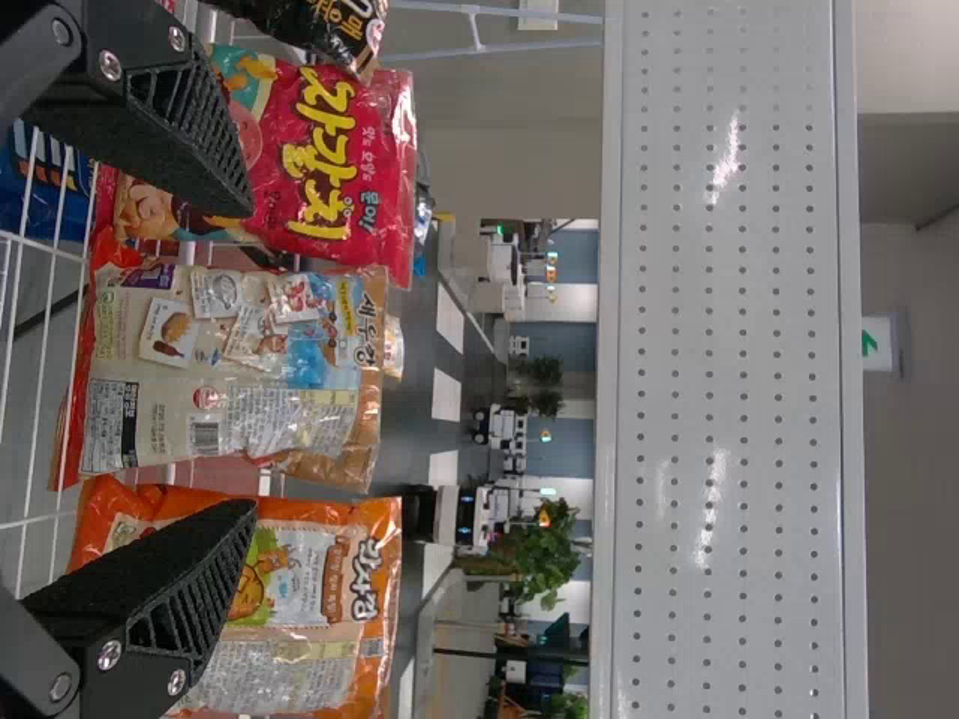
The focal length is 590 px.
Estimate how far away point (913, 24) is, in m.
1.441
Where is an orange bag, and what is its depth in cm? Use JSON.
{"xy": [322, 583], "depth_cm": 41.5}
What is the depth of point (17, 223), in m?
0.409
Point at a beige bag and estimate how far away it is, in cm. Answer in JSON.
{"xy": [224, 373], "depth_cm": 37.9}
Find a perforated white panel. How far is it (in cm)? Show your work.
Position in the image: (727, 361)
Edge pixels: (598, 359), (860, 359)
Apparent span = 860 - 598 = 262 px
Physical span ~ 19.1 cm
Depth = focal length * physical span / apparent span = 590 * 19.1 / 262 = 43.0 cm
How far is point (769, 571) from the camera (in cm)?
41.9
